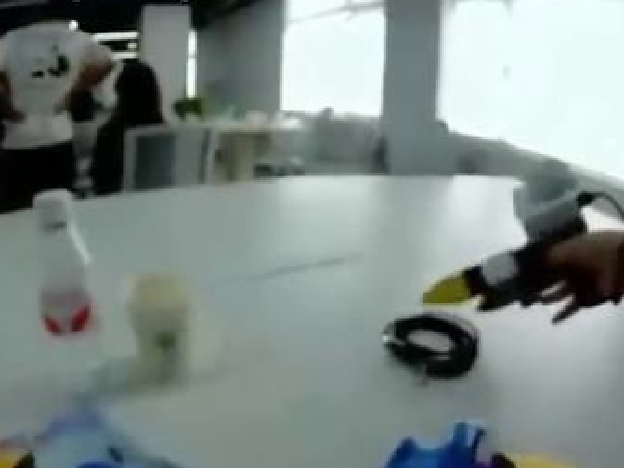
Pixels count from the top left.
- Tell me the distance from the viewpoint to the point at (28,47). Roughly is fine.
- The point at (28,47) lies at roughly 124 cm from the camera.
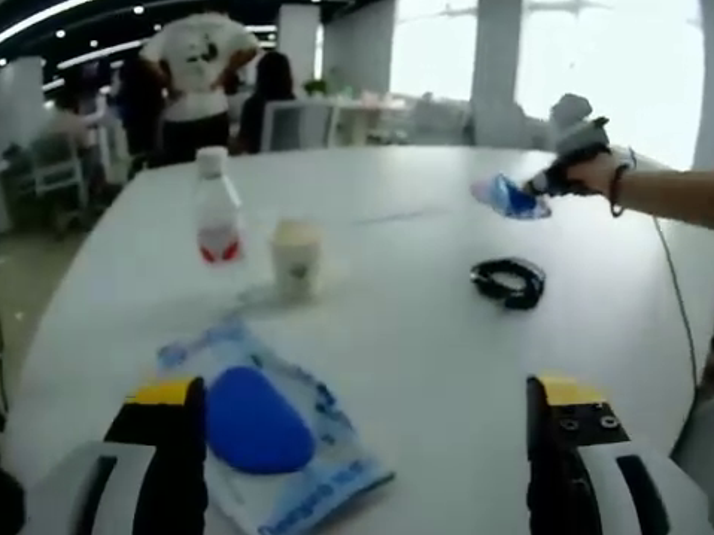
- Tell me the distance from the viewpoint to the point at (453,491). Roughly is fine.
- The point at (453,491) lies at roughly 18 cm from the camera.
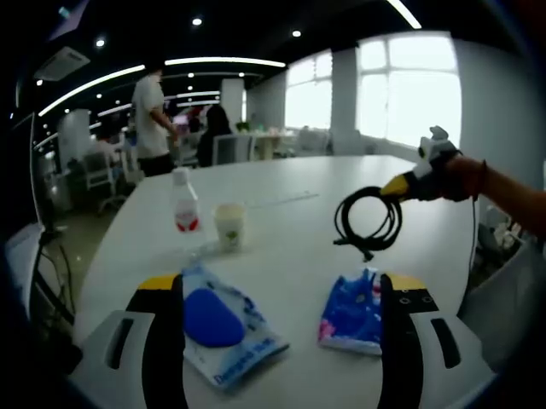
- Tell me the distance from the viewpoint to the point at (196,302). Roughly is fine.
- The point at (196,302) lies at roughly 21 cm from the camera.
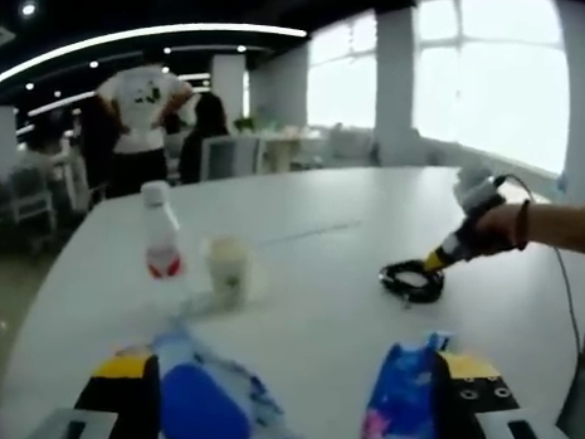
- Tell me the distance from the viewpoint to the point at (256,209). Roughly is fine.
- The point at (256,209) lies at roughly 71 cm from the camera.
